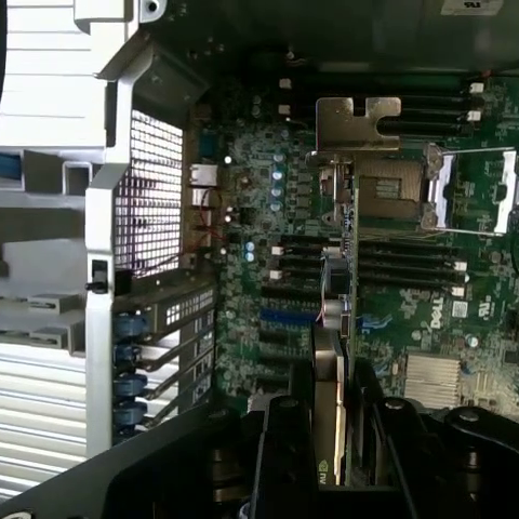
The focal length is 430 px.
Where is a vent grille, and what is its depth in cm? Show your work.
Pixel: (149, 191)
Opposite edges: (147, 275), (150, 117)
Size in pixels = √((150 - 147)² + (275 - 117)²) = 158 px
True size ≈ 10.8 cm
Distance = focal length × true size / size in pixels = 430 × 10.8 / 158 = 29.4 cm
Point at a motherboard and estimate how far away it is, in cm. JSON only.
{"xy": [452, 332], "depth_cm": 35.2}
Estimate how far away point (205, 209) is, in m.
0.360
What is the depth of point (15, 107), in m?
0.430
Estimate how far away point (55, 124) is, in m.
0.425
